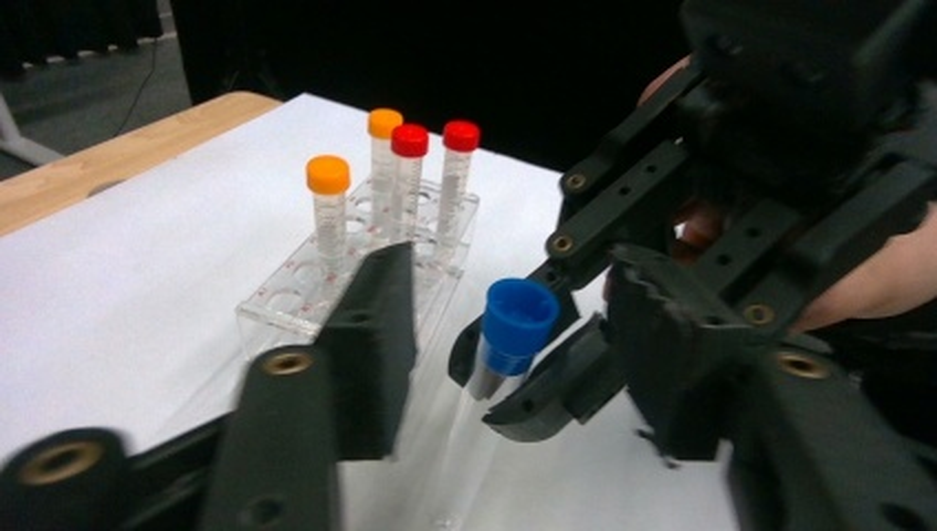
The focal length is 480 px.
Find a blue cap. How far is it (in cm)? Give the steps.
Pixel: (522, 308)
Opposite edges: (520, 279), (520, 372)
Span in the image = 372 - 279 = 93 px
Physical span ≈ 2.2 cm
Distance from the camera = focal length * physical span / span in the image = 480 * 2.2 / 93 = 11.4 cm
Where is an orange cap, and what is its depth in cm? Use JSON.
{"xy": [385, 118], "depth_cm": 29.2}
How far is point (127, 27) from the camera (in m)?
2.084
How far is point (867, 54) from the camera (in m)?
0.095
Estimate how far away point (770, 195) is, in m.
0.127
